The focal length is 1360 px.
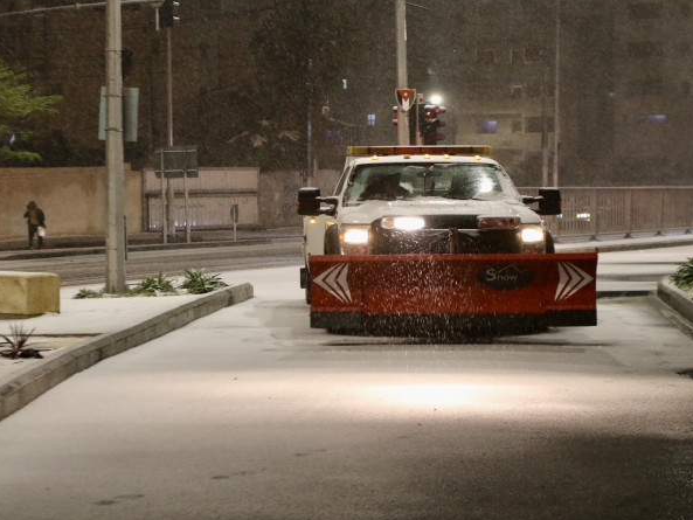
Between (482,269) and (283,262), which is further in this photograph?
(283,262)

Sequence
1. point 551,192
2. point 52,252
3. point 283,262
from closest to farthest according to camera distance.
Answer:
point 551,192, point 283,262, point 52,252

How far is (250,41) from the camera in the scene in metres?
70.1

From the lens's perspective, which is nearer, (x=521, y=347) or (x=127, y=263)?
(x=521, y=347)

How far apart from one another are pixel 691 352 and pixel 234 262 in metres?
21.1

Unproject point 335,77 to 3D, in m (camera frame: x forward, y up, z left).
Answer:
(68.43, 9.19, 0.53)

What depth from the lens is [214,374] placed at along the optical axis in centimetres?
1166

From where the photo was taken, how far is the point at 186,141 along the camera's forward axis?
72309 mm

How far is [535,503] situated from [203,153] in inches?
2589

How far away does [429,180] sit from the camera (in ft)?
52.9

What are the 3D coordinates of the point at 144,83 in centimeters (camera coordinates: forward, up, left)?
(7402, 958, 1097)

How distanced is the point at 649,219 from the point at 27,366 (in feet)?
111

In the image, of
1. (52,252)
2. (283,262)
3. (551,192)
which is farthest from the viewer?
(52,252)

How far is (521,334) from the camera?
49.0 ft

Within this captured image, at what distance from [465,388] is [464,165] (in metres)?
6.20

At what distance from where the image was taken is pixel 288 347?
1377 centimetres

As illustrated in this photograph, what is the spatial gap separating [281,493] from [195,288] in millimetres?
13261

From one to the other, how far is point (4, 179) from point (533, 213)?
38515 mm

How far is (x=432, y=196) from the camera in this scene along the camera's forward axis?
1592 cm

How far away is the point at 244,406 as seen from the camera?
981 cm

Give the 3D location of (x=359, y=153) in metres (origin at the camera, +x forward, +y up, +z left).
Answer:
(17.68, 1.39, -0.17)

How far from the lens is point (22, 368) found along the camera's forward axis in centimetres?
1084
